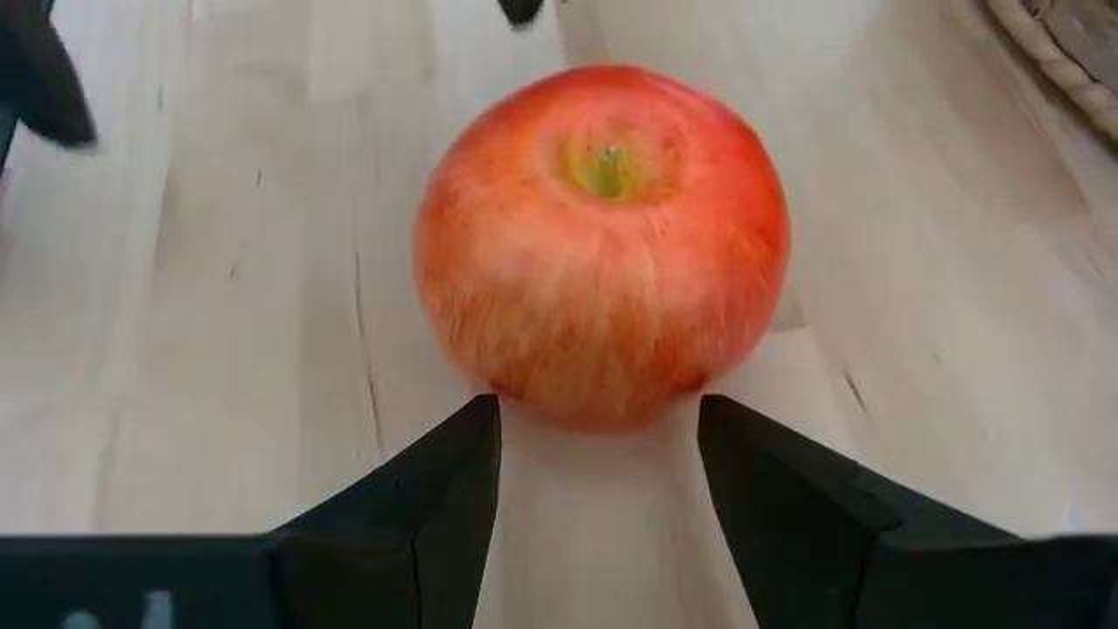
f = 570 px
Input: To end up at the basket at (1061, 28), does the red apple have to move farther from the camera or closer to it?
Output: Farther.
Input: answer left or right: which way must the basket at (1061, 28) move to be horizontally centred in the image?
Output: Left.
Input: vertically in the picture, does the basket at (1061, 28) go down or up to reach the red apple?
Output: Down.
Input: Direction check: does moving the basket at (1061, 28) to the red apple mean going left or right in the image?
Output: Left.
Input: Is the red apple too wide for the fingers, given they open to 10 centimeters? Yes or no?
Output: No.
